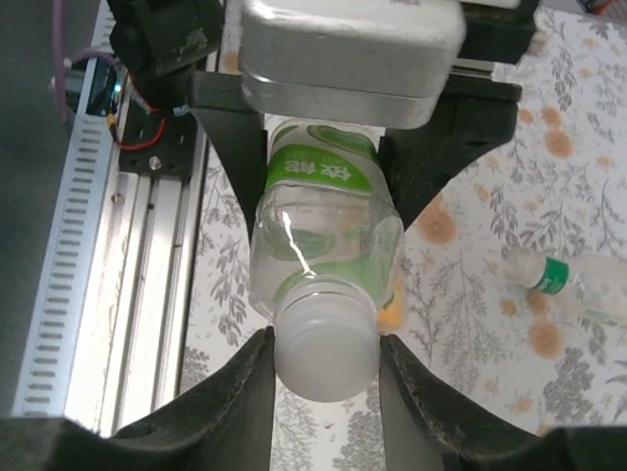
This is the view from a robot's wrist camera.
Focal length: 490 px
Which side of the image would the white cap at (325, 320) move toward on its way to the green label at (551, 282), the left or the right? right
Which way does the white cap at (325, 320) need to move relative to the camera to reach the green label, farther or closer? farther
